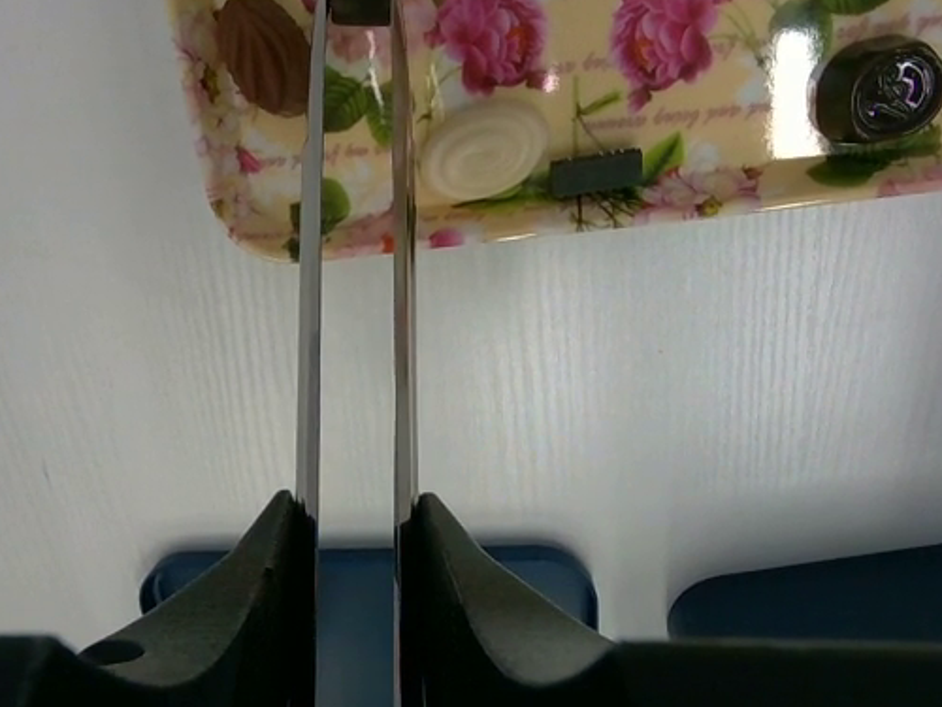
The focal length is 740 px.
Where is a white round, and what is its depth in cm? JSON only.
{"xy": [485, 151], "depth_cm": 21.2}
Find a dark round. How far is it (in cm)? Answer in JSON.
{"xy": [880, 85], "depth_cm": 19.2}
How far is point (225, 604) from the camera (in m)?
0.090
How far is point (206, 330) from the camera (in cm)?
26.4
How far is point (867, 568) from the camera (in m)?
0.260
